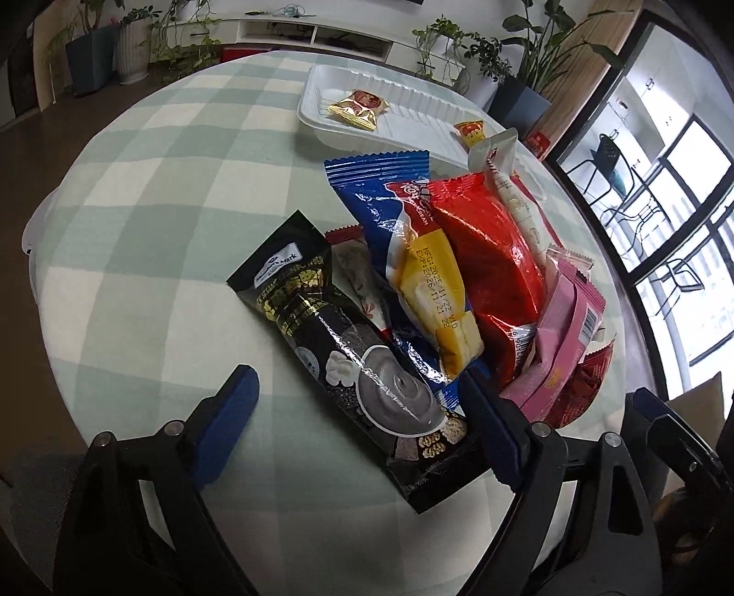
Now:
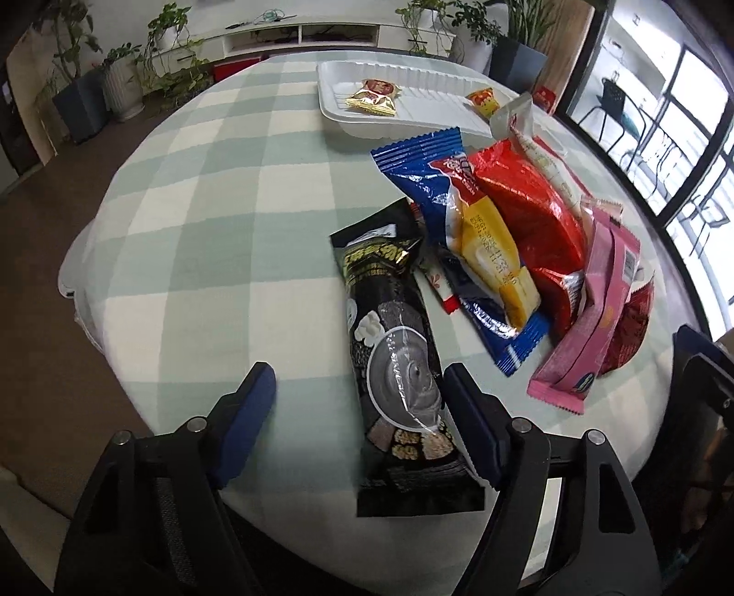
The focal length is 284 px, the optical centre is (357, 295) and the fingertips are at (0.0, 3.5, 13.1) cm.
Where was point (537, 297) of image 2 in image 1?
[480, 344]
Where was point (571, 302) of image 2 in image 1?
[516, 356]
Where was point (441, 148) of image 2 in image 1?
[403, 170]
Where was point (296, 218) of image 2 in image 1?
[242, 219]
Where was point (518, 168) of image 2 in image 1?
[484, 204]
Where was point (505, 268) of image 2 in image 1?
[447, 310]
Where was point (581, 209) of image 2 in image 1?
[546, 258]
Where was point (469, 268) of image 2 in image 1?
[405, 303]
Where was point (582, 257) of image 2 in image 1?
[538, 309]
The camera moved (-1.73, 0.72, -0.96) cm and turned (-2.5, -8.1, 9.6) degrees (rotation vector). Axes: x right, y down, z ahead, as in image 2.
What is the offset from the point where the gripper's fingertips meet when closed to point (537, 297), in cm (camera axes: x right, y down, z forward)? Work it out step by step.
Same point in image 1: (480, 344)
Lens distortion: too large to triangulate
Estimated depth ≈ 15.5 cm
Right of the camera ≈ 11.5 cm
Down from the camera ≈ 0.1 cm
From the fingertips = (right, down, depth) - fingertips = (11.5, 0.1, 15.5) - (0.0, 3.5, 13.1) = (11.5, -3.4, 2.4) cm
Between the fingers? no
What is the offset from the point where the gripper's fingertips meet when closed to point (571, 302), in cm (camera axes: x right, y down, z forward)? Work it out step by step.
Same point in image 1: (516, 356)
Lens distortion: too large to triangulate
Estimated depth ≈ 14.3 cm
Right of the camera ≈ 13.6 cm
Down from the camera ≈ 0.5 cm
From the fingertips = (right, down, depth) - fingertips = (13.6, 0.5, 14.3) - (0.0, 3.5, 13.1) = (13.6, -3.0, 1.2) cm
Between the fingers? no
